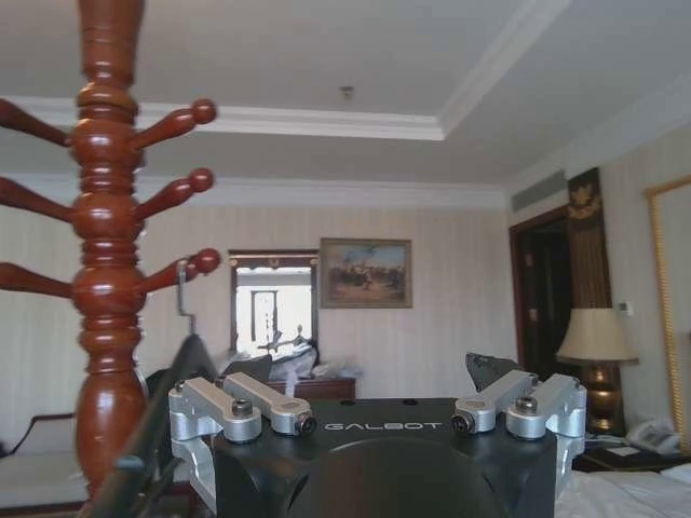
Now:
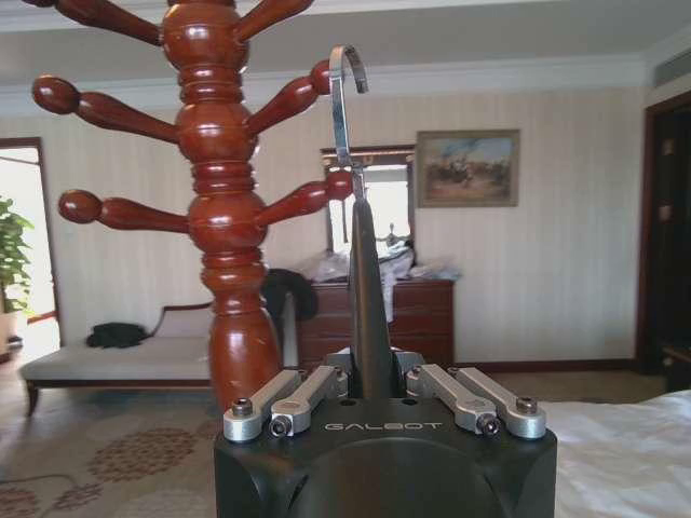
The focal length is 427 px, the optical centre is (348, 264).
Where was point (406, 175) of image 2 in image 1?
[311, 278]
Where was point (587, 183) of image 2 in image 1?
[470, 288]
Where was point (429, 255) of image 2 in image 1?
[331, 354]
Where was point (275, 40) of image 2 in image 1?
[189, 150]
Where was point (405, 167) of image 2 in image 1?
[309, 270]
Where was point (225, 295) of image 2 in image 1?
[99, 354]
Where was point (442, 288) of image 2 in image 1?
[343, 386]
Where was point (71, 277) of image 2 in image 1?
out of view
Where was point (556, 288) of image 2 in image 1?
[451, 385]
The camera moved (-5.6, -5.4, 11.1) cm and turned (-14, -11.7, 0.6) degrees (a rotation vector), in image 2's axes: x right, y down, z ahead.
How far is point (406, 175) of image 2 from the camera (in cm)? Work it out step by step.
In image 1: (311, 278)
Lens distortion: small
Without the rotation = (311, 278) rotated by (14, 11.7, -0.6) degrees = (399, 172)
Parallax in x = 399 - 406 = -7 px, too small to triangulate
Estimated depth: about 340.6 cm
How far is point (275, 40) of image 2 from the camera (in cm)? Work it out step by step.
In image 1: (189, 150)
Lens distortion: small
Without the rotation = (189, 150) rotated by (14, 11.7, -0.6) degrees = (270, 39)
Parallax in x = 270 - 275 = -5 px, too small to triangulate
Estimated depth: about 275.9 cm
